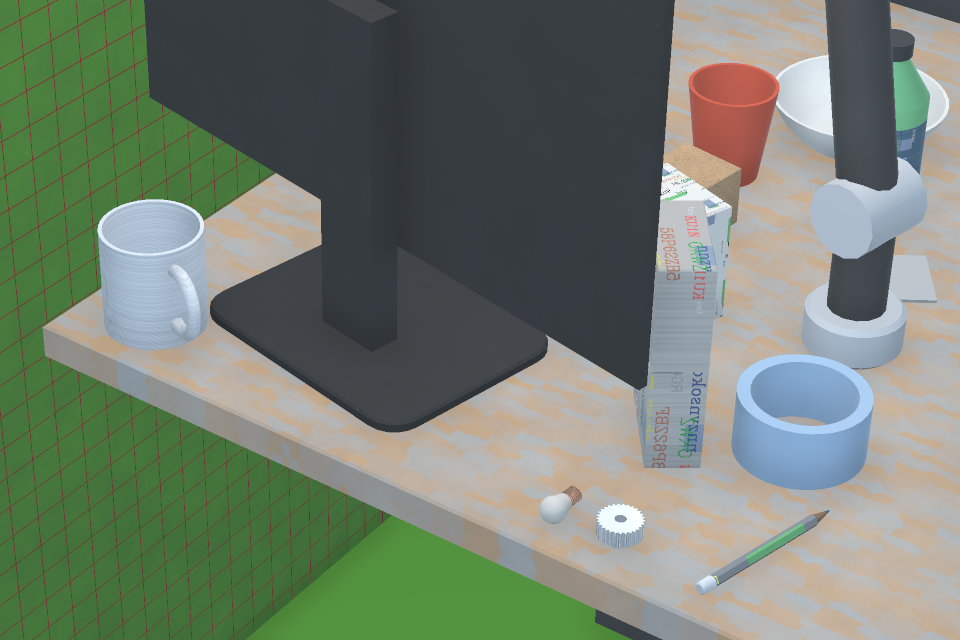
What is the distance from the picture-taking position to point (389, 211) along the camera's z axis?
71.25 inches

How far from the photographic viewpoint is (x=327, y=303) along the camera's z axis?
74.11 inches

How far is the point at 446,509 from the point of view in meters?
1.731

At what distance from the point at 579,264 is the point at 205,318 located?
344 mm

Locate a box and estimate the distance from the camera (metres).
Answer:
[679,339], 1.710 metres

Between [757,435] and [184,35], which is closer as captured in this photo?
[757,435]

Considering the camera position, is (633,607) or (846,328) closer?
(633,607)

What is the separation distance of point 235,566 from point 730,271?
3.515 feet

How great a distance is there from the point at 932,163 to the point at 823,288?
10.92 inches

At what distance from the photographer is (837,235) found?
1.826 m

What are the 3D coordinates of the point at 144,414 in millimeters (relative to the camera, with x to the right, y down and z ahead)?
(-347, 98, 2633)

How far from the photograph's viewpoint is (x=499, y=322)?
189.9 centimetres

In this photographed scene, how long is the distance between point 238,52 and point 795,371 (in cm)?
47.5

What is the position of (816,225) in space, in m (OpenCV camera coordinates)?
(0.243, -0.068, 1.839)

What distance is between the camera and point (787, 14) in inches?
92.31

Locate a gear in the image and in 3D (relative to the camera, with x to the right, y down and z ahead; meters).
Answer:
[620,526], at (0.094, 0.138, 1.697)

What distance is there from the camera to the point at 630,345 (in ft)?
5.518

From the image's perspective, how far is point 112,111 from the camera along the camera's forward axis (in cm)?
241.6

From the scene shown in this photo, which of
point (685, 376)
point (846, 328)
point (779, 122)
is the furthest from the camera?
point (779, 122)
